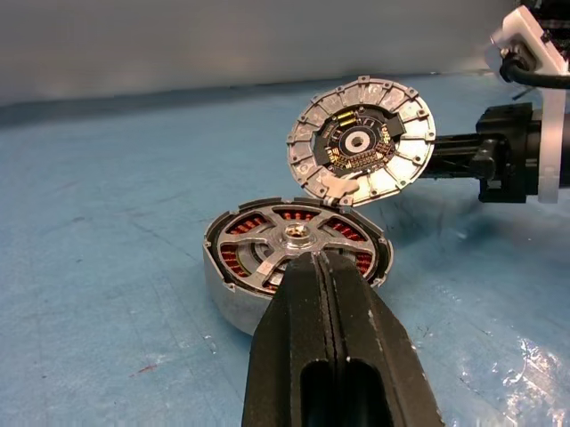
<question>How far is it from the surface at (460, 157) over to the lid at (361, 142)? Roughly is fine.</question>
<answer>The Euclidean distance from the surface at (460, 157) to the lid at (361, 142) measures 62 mm.</answer>
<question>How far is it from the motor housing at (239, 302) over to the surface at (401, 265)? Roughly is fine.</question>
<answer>The Euclidean distance from the motor housing at (239, 302) to the surface at (401, 265) measures 110 mm.</answer>
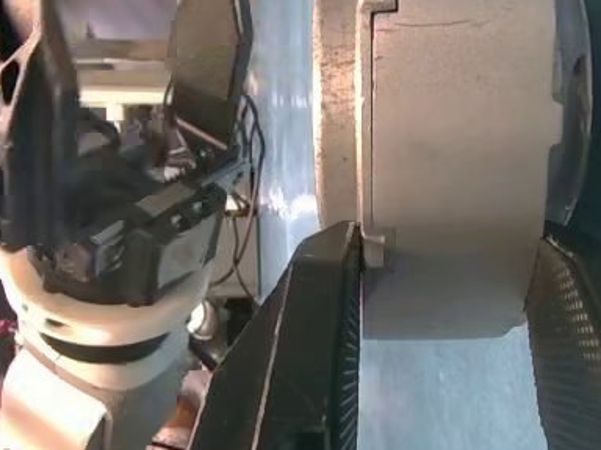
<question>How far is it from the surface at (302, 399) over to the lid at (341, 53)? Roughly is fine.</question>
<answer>The Euclidean distance from the surface at (302, 399) to the lid at (341, 53) measures 54 mm.</answer>
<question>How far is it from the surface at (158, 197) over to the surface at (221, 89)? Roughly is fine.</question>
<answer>The Euclidean distance from the surface at (158, 197) to the surface at (221, 89) measures 40 mm.</answer>
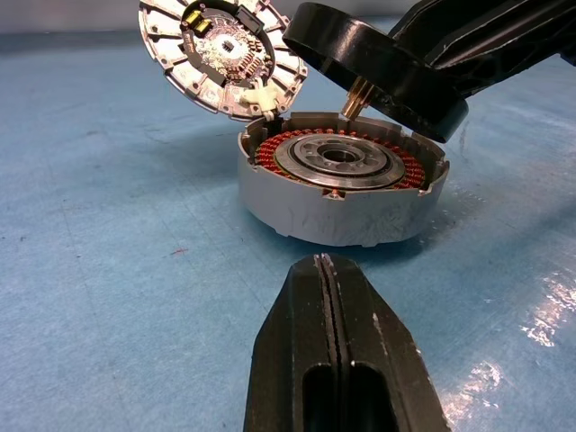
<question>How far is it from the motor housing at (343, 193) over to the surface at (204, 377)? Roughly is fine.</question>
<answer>The Euclidean distance from the motor housing at (343, 193) to the surface at (204, 377) measures 80 mm.</answer>
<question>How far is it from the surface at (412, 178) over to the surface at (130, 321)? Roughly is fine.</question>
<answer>The Euclidean distance from the surface at (412, 178) to the surface at (130, 321) measures 126 mm.</answer>
